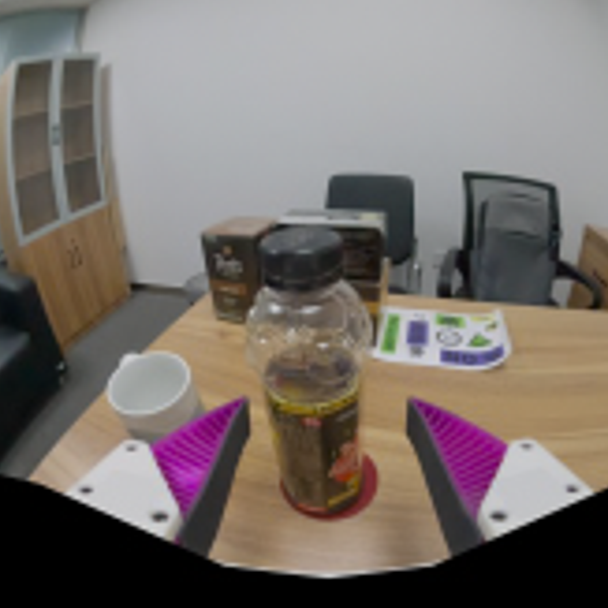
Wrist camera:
the dark cardboard box at (233, 274) observed depth: 477 millimetres
distance from the spot at pixel (207, 147) to the small white bowl at (151, 386): 1700 millimetres
more distant of the light wooden table at (546, 371) / the black cap at (304, 259): the light wooden table
